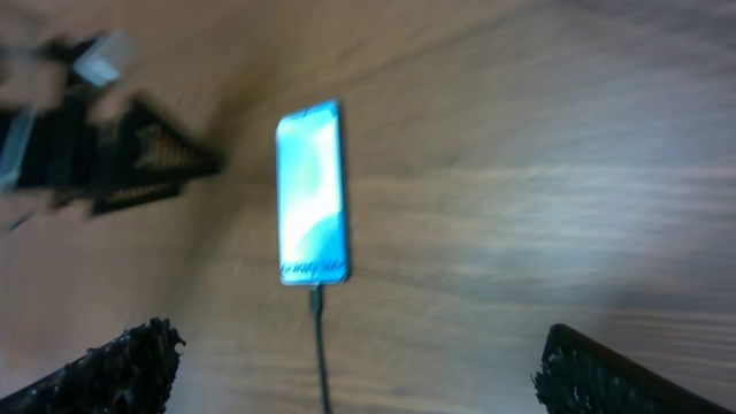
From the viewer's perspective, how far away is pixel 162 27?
0.53 m

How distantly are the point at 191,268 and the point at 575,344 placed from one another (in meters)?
0.43

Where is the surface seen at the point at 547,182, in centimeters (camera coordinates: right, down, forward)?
(11.8, -1.5, 24.0)

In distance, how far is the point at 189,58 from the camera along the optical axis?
48.3 cm

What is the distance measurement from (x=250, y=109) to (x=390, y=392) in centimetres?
31.0

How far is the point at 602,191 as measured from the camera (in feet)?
0.73

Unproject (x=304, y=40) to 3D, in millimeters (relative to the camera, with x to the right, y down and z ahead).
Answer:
(-60, -164, 372)

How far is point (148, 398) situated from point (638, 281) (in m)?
0.24

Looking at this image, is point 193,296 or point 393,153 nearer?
point 393,153

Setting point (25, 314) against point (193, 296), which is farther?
point (25, 314)

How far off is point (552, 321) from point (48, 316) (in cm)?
78.8

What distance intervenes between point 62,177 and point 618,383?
0.31 meters

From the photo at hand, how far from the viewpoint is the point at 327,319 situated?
32.2 cm

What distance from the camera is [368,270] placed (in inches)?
12.01

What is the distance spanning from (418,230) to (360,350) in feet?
0.36

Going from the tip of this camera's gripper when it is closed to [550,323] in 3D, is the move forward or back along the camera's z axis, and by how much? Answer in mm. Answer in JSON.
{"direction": "forward", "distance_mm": 136}

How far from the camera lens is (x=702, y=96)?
202mm

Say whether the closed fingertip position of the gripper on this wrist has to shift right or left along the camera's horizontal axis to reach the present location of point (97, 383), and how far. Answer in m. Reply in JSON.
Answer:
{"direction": "left", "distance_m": 0.048}

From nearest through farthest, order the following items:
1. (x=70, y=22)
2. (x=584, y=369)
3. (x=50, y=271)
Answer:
(x=584, y=369) < (x=50, y=271) < (x=70, y=22)

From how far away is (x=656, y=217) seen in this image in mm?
208

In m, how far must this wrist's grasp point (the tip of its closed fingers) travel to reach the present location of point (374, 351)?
0.22

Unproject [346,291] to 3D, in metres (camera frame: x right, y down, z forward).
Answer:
(-0.015, 0.073, 0.314)

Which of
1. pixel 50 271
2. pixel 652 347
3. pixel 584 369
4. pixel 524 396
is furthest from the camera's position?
pixel 50 271

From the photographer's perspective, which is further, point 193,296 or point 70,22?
point 70,22

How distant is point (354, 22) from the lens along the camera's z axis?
0.34 meters

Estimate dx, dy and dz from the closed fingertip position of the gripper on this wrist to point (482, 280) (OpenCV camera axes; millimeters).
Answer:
(81, 16, 161)

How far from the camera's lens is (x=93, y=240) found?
22.64 inches
